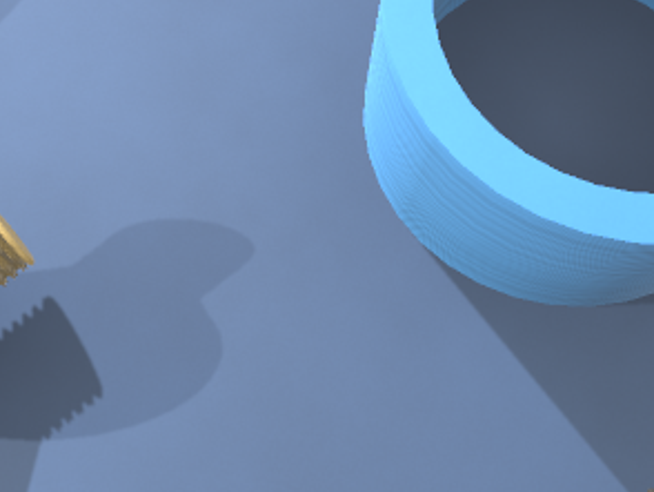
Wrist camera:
<question>depth of point (45, 74)
Reply in plain English.</question>
<answer>About 20.4 cm.</answer>
<question>Any idea how far point (45, 74) is from point (572, 257)? Reply in plain English.</question>
<answer>My estimate is 13.3 cm.</answer>
<question>How far is point (92, 56) from where the picture was taken? Reply in plain English.</question>
<answer>The camera is 20.5 cm from point (92, 56).</answer>
<question>How far is point (256, 370) from me, looking through this camera? Reply in plain English.</question>
<answer>Its depth is about 18.4 cm.</answer>
<question>Compute the depth of point (543, 90) in camera coordinates. Reply in plain English.</question>
<answer>Looks like 20.7 cm.</answer>
<question>I want to know how far point (615, 243) is from the camera. Reply in plain English.</question>
<answer>Looks like 14.7 cm.</answer>
